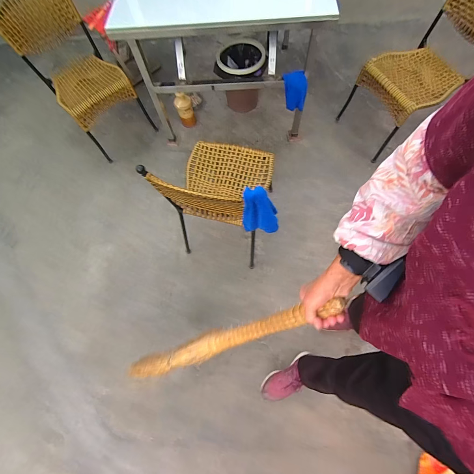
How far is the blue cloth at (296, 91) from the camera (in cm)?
111.7
